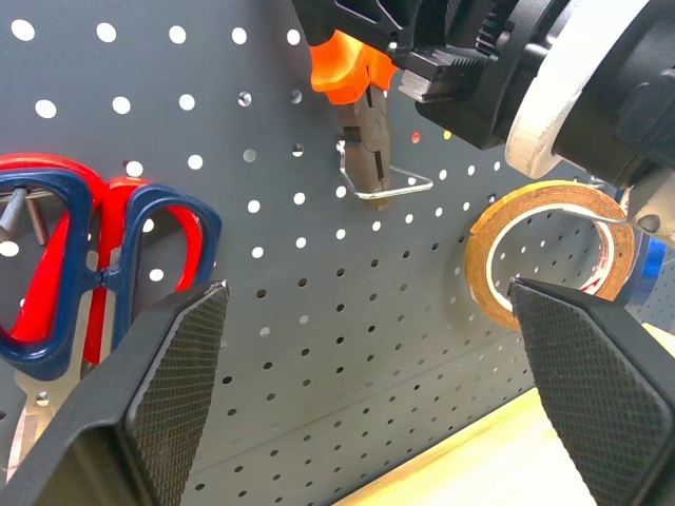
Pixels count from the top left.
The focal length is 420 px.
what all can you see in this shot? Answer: Scissors with red and blue handles, rolls of tape, an orange-topped tool, metal pegs, a black tool at the top, a grey pegboard, a wooden surface and two gripper fingers.
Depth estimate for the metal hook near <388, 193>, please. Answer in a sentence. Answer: The depth is 8.1 inches.
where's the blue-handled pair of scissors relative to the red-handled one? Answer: The blue-handled scissors are right next to the red-handled ones, overlapping in front of them.
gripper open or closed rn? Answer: Open
